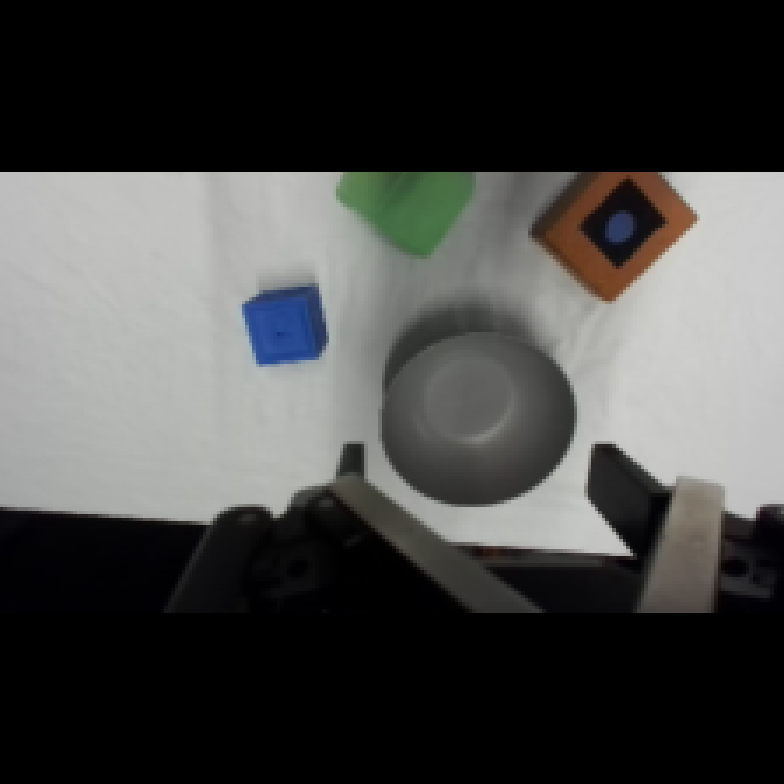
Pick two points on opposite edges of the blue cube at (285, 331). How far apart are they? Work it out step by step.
Actual size ≈ 6.0 cm
Opposite edges: (279, 293), (290, 362)
Size in pixels = √((290 − 279)² + (362 − 293)²) = 70 px
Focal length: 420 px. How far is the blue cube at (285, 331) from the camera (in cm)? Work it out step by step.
Distance from the camera = focal length × actual size ÷ size in pixels = 420 × 6.0 ÷ 70 = 36.0 cm
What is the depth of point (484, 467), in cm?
44.7
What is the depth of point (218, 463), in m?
0.474
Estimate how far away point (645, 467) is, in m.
0.472
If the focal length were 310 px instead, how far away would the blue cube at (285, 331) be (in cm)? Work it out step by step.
Distance from the camera = focal length × actual size ÷ size in pixels = 310 × 6.0 ÷ 70 = 26.6 cm
